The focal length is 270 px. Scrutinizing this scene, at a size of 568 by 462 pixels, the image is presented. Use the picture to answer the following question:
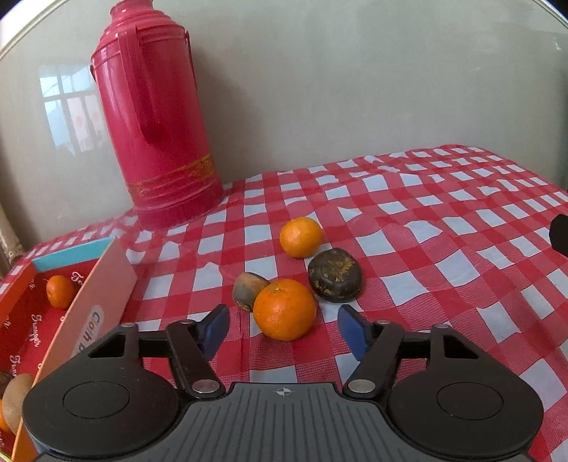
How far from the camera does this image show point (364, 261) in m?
0.228

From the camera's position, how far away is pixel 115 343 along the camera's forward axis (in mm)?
78

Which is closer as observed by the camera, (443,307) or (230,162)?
(443,307)

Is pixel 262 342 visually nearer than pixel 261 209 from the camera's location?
Yes

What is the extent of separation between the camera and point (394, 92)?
42.3cm

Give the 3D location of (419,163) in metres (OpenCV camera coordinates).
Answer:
(0.239, -0.146, 0.410)

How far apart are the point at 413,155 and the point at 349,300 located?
15.23 inches

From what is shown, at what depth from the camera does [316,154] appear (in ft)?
1.567

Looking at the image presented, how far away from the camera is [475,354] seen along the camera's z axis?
0.214 ft

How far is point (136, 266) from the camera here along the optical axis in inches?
11.23

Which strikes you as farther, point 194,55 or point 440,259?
point 194,55

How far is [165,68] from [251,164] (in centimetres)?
24.7

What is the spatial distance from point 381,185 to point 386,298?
0.202 meters

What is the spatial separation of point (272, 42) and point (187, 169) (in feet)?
0.899

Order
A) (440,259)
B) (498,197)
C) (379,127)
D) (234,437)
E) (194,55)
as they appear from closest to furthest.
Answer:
(234,437) < (440,259) < (498,197) < (194,55) < (379,127)

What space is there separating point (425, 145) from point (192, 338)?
0.579 metres

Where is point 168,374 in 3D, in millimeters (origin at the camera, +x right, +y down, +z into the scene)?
(-80, 89, 156)

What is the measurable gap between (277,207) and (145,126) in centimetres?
20.1

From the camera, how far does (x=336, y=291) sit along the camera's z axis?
0.608 feet

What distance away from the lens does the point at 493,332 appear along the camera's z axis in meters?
0.134

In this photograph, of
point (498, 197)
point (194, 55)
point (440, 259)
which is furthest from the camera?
point (194, 55)

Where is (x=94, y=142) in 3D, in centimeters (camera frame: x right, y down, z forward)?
(-37.9, -20.6, 39.8)

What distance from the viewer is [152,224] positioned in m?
0.351
